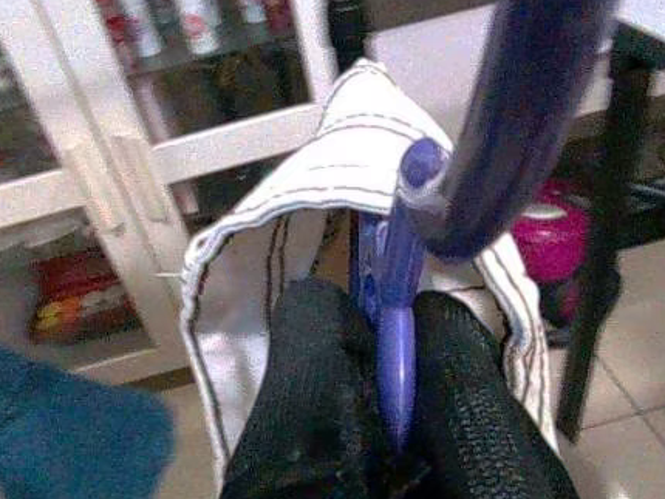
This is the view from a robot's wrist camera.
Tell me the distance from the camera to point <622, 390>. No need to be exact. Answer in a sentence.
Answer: Point <622, 390> sits about 39 inches away.
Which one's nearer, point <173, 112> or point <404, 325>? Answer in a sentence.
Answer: Point <404, 325> is nearer.
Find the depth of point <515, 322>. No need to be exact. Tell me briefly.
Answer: 4 inches from the camera.
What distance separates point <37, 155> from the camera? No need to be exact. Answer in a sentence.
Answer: The camera is 34 inches from point <37, 155>.
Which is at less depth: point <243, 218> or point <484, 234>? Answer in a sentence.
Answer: I'd say point <484, 234>.
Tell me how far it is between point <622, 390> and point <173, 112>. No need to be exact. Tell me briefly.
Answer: Looks like 32 inches.
